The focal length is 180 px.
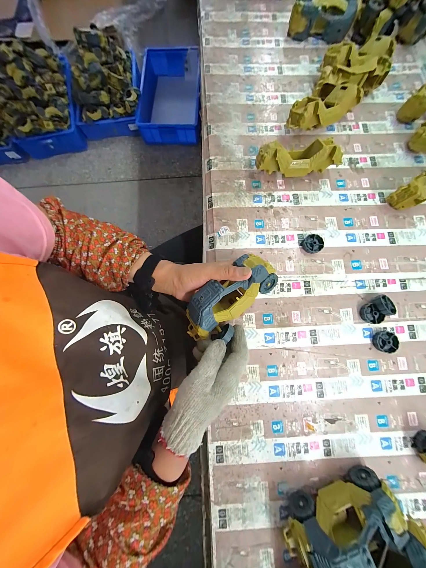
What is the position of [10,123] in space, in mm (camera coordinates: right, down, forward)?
(-1254, -995, 1112)

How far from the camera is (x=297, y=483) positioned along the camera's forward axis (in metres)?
0.308

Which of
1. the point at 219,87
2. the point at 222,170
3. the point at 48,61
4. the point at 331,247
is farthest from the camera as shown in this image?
the point at 48,61

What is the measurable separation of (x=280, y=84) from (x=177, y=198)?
33.17 inches

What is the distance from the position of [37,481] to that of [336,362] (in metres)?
0.419

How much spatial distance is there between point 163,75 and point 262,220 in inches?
73.96

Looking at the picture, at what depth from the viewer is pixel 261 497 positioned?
30.4 centimetres

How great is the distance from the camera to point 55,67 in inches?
46.52

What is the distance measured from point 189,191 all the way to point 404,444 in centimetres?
134.7

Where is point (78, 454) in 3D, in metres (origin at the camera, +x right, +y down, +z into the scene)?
(-0.125, 0.158, 0.166)

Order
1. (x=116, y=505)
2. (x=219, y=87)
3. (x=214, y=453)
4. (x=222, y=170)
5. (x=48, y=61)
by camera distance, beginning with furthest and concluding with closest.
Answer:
1. (x=48, y=61)
2. (x=219, y=87)
3. (x=222, y=170)
4. (x=214, y=453)
5. (x=116, y=505)

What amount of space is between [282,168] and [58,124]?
1.564 meters

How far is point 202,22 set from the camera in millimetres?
501

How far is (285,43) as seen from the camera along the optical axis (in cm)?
49.2

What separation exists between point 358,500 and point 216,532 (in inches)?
9.10

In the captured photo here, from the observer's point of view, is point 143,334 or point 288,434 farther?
point 288,434

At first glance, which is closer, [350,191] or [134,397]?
[134,397]

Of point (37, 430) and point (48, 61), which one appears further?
point (48, 61)

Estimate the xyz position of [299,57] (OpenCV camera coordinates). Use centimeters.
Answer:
(23.5, -61.3, 48.6)

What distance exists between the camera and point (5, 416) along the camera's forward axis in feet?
0.442

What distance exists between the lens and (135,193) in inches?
47.32

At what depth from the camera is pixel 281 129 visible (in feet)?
1.415

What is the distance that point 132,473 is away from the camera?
234 millimetres
